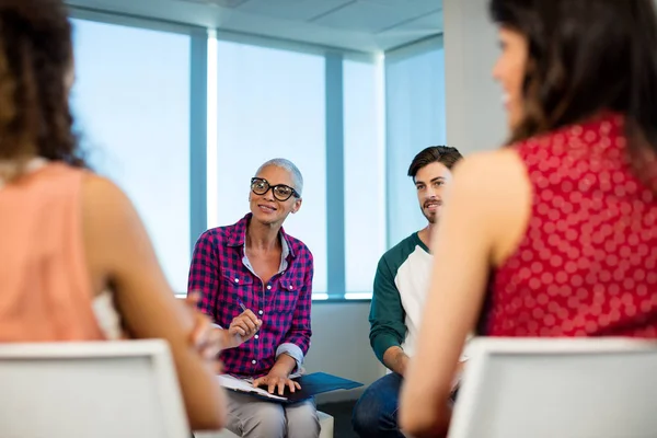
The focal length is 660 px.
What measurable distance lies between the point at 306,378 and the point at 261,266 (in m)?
0.52

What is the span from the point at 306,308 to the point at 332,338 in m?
2.20

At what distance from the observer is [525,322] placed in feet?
2.93

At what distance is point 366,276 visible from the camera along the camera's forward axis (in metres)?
5.43

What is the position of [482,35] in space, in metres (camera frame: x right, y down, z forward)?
(0.85, -1.01, 3.64)

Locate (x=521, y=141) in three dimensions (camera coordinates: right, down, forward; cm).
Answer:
(28, -11, 95)

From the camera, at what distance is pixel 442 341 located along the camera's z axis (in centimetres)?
88

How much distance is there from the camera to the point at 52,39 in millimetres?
967

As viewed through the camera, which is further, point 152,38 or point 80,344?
point 152,38

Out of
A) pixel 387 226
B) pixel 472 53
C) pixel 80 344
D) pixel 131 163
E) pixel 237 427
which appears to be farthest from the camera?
pixel 387 226

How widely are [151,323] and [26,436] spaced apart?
20cm

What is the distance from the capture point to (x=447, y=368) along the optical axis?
893 millimetres

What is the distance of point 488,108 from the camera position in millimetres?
3592

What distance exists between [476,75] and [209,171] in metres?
2.09

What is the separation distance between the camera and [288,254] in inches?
115

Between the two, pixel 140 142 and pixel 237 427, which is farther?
pixel 140 142

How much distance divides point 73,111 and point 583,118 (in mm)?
767

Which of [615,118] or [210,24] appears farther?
[210,24]

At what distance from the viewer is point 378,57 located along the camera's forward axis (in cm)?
564

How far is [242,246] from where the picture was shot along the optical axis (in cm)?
279

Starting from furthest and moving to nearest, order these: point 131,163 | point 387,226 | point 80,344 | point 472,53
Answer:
point 387,226 > point 131,163 > point 472,53 > point 80,344

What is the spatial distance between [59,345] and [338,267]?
452cm

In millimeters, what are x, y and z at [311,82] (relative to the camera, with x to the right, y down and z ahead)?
(-135, -1085, 5277)
